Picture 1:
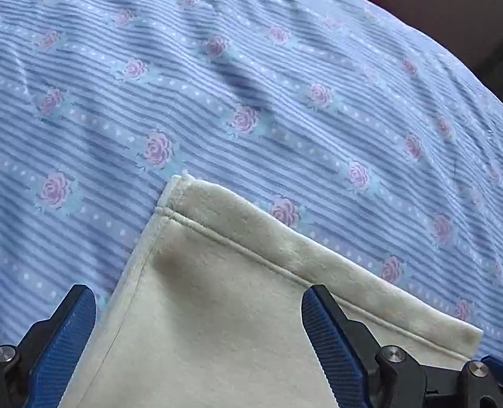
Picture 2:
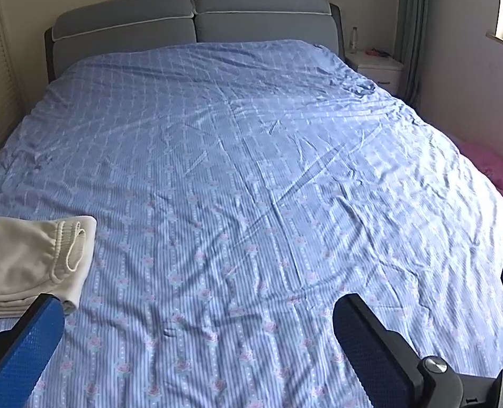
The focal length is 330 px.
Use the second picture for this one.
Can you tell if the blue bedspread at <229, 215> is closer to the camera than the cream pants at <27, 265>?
no
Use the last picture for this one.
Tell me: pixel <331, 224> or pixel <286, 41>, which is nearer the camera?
pixel <331, 224>
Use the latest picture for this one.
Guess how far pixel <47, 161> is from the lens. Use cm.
86.4 centimetres
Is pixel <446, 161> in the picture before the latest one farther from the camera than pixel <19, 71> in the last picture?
no
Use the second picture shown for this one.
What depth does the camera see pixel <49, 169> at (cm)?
82.4 centimetres
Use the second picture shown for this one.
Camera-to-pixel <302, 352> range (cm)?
48.3 centimetres
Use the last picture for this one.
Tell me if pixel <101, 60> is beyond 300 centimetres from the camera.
no
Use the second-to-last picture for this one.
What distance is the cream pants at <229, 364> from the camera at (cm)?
15.5 centimetres
